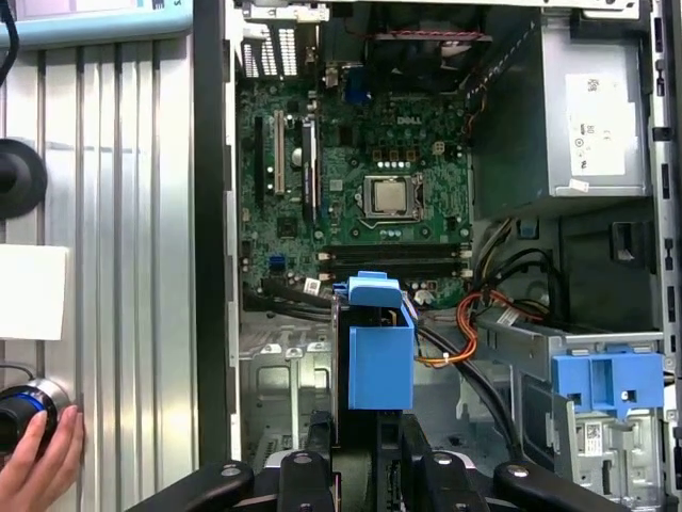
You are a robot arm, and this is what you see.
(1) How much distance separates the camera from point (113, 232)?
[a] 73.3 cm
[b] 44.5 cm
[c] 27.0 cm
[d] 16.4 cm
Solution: [b] 44.5 cm
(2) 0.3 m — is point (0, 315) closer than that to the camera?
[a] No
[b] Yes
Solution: [a] No
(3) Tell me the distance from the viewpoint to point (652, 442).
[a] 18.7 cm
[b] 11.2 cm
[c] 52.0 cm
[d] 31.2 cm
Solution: [d] 31.2 cm
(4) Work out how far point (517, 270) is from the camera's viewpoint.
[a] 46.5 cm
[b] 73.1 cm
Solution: [a] 46.5 cm
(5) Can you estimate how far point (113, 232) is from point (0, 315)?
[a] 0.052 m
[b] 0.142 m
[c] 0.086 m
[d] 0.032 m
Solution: [b] 0.142 m
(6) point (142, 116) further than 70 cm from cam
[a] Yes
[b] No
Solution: [b] No
